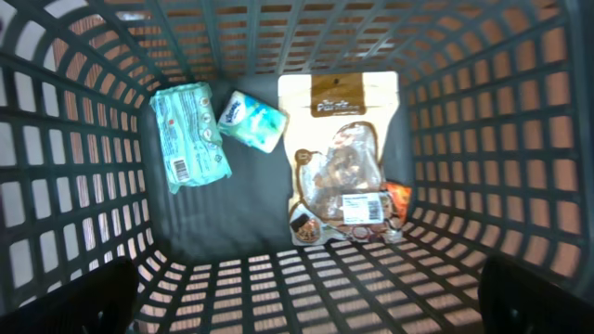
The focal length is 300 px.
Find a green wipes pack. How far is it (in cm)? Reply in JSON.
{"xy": [195, 159], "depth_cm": 36.7}
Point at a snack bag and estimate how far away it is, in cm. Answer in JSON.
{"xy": [339, 106], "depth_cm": 38.7}
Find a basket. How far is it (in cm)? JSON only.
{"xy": [489, 144], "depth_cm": 30.7}
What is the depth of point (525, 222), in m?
0.277
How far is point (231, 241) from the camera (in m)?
0.397
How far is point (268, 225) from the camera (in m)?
0.406
